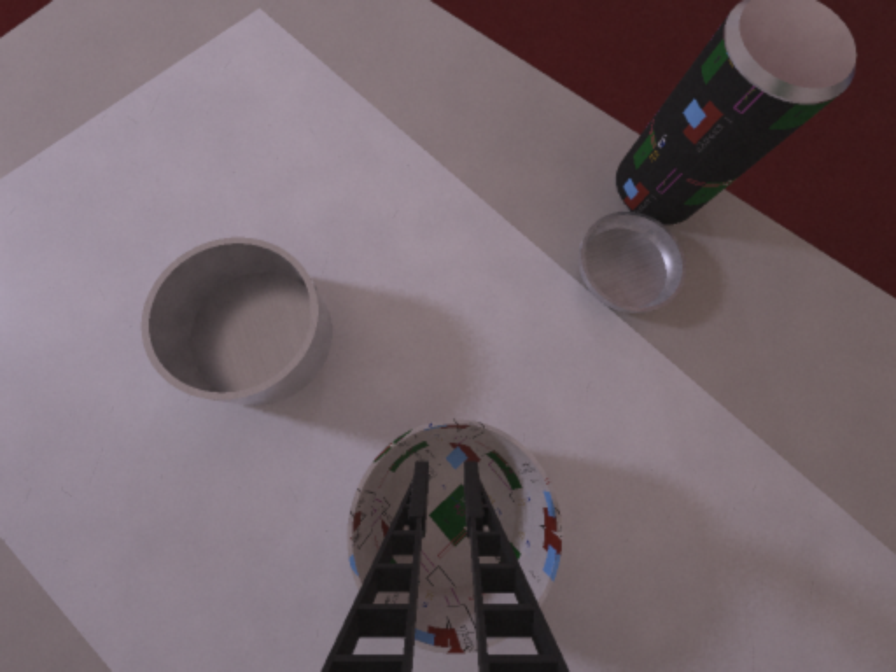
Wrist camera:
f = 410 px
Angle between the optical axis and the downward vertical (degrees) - 15°
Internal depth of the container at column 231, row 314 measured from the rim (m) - 0.040 meters
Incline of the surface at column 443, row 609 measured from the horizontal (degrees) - 77°
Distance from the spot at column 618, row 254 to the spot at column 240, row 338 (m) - 0.261 meters
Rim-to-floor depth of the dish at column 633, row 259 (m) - 0.012 meters
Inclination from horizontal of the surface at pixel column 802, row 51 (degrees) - 0°
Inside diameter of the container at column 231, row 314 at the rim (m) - 0.084 meters
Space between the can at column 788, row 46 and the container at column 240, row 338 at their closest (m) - 0.224 meters
